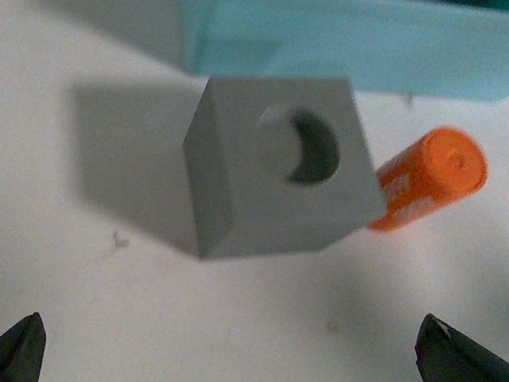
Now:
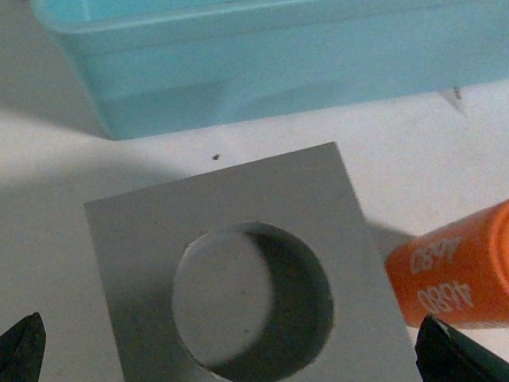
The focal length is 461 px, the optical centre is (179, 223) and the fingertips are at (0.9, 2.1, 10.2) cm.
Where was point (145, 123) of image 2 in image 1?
[222, 63]
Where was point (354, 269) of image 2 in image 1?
[353, 140]
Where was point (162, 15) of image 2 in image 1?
out of view
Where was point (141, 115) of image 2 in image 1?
[221, 56]
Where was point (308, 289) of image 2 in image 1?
[320, 155]
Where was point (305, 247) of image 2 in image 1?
[326, 126]
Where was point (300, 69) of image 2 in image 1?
[326, 47]
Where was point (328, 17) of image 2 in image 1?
[354, 13]
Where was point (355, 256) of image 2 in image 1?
[354, 134]
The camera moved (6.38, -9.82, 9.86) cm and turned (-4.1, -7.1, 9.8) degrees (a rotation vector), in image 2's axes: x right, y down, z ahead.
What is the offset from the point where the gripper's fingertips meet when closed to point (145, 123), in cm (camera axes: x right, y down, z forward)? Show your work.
Match in image 1: (222, 63)
Lens distortion: small
With the camera's turn undone = (222, 63) rotated by (4.1, 7.1, -9.8) degrees = (250, 12)
Shift in y = 12 - 123 = -111 px
Pixels from centre = 12 - 223 = -211 px
Depth = (focal length * move down - pixels from centre * move ahead) / shift = (461 * (-9.82) - (-211) * 9.86) / (-111) = (-4527.02 - (-2080.46)) / (-111) = -2446.56 / (-111) = 22.0 cm
Right of the camera = (x - centre x) * depth / focal length = (145 - 179) * 22.0 / 461 = -1.6 cm
Down from the camera = (y - centre y) * depth / focal length = (123 - 223) * 22.0 / 461 = -4.8 cm
Offset = (right, down, depth) - fingertips = (-1.6, -4.8, 22.0) - (0.9, 2.1, 10.2) = (-2.5, -6.9, 11.8) cm
Between the fingers? no
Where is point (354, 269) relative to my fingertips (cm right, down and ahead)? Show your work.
Match in image 1: (353, 140)
Lens distortion: small
With the camera's turn undone = (353, 140) rotated by (4.1, 7.1, -9.8) degrees = (404, 64)
Shift in y = 64 - 269 = -205 px
Pixels from centre = 64 - 223 = -159 px
Depth = (focal length * move down - pixels from centre * move ahead) / shift = (461 * (-9.82) - (-159) * 9.86) / (-205) = (-4527.02 - (-1567.74)) / (-205) = -2959.28 / (-205) = 14.4 cm
Right of the camera = (x - centre x) * depth / focal length = (354 - 179) * 14.4 / 461 = 5.5 cm
Down from the camera = (y - centre y) * depth / focal length = (269 - 223) * 14.4 / 461 = 1.4 cm
Offset = (right, down, depth) - fingertips = (5.5, 1.4, 14.4) - (0.9, 2.1, 10.2) = (4.6, -0.7, 4.2) cm
Between the fingers? no
